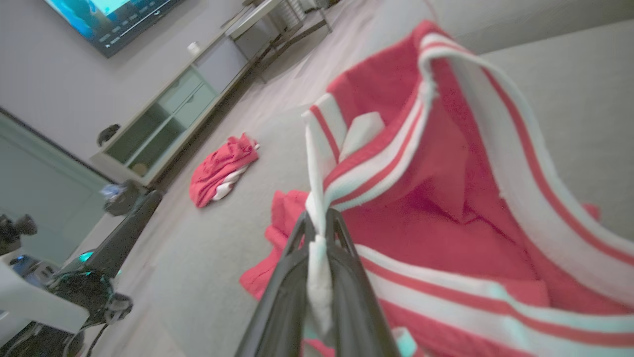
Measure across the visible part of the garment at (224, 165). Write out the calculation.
True size ≈ 16.4 cm
Edge pixels: (193, 201), (250, 138)
Apparent size = √((250 − 193)² + (201 − 138)²) = 85 px
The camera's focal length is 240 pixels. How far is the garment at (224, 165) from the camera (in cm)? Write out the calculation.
Depth = focal length × true size ÷ apparent size = 240 × 16.4 ÷ 85 = 46.3 cm
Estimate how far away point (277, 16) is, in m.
2.641
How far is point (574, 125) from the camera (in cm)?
17.5
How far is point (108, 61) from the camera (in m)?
1.836
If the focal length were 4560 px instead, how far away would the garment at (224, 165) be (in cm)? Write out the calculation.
Depth = focal length × true size ÷ apparent size = 4560 × 16.4 ÷ 85 = 879.8 cm
